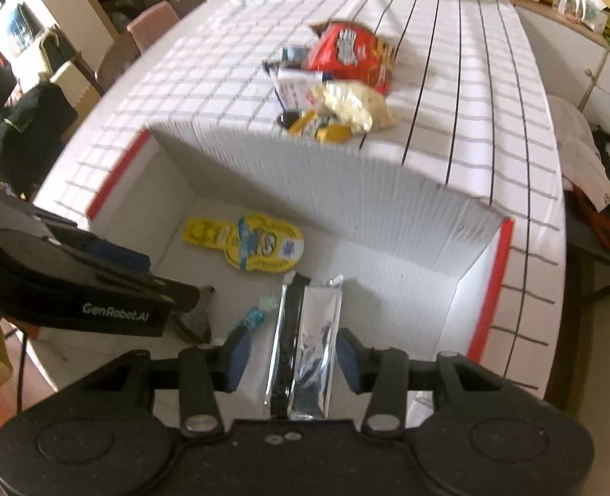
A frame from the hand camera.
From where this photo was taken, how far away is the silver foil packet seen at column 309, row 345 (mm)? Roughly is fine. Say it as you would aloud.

two hundred eight millimetres

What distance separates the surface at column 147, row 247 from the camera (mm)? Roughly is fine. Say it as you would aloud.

two hundred sixty-four millimetres

